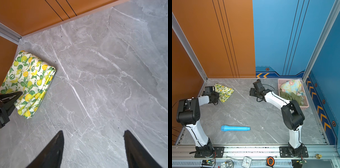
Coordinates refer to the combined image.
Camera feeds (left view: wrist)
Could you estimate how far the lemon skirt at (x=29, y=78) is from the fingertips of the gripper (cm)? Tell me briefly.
The straight-line distance between the gripper tips and the lemon skirt at (x=29, y=78) is 34.7 cm.
